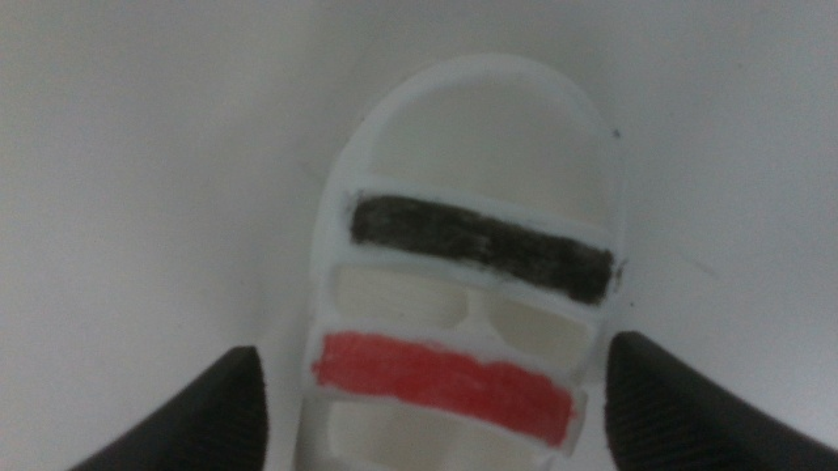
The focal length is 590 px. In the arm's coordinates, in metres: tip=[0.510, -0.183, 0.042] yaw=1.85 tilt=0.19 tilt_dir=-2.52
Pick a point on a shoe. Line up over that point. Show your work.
Shoe: at (472, 276)
Where the gripper would land: (438, 390)
Error right in the image ≈ 0.006 m
Error up in the image ≈ 0.029 m
Image right, in the arm's axes = (cos(yaw), sin(yaw)) = (cos(1.85), sin(1.85)) = (-0.276, 0.961)
Image up, in the arm's axes = (-sin(yaw), cos(yaw)) = (-0.961, -0.276)
Move = error right * image right + error up * image up = 0.006 * (-0.276, 0.961) + 0.029 * (-0.961, -0.276) = (-0.030, -0.002) m
Goal = tip + move = (0.510, -0.183) + (-0.030, -0.002) = (0.480, -0.185) m
Distance to move = sqrt((-0.030)^2 + (-0.002)^2) = 0.030 m
Lined up to begin with (within 0.02 m)? 0.030 >= 0.02, so no
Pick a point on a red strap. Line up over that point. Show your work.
Red strap: at (445, 383)
Where the gripper would land: (438, 390)
Error right in the image ≈ 0.002 m
Error up in the image ≈ 0.016 m
Image right, in the arm's axes = (cos(yaw), sin(yaw)) = (cos(1.85), sin(1.85)) = (-0.276, 0.961)
Image up, in the arm's axes = (-sin(yaw), cos(yaw)) = (-0.961, -0.276)
Move = error right * image right + error up * image up = 0.002 * (-0.276, 0.961) + 0.016 * (-0.961, -0.276) = (-0.016, -0.002) m
Goal = tip + move = (0.510, -0.183) + (-0.016, -0.002) = (0.494, -0.185) m
Distance to move = sqrt((-0.016)^2 + (-0.002)^2) = 0.016 m
Lined up to begin with (within 0.02 m)? 0.016 < 0.02, so yes
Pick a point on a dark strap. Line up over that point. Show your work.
Dark strap: at (483, 245)
Where the gripper would land: (438, 390)
Error right in the image ≈ 0.009 m
Error up in the image ≈ 0.034 m
Image right, in the arm's axes = (cos(yaw), sin(yaw)) = (cos(1.85), sin(1.85)) = (-0.276, 0.961)
Image up, in the arm's axes = (-sin(yaw), cos(yaw)) = (-0.961, -0.276)
Move = error right * image right + error up * image up = 0.009 * (-0.276, 0.961) + 0.034 * (-0.961, -0.276) = (-0.035, -0.001) m
Goal = tip + move = (0.510, -0.183) + (-0.035, -0.001) = (0.475, -0.184) m
Distance to move = sqrt((-0.035)^2 + (-0.001)^2) = 0.035 m
Lined up to begin with (within 0.02 m)? 0.035 >= 0.02, so no
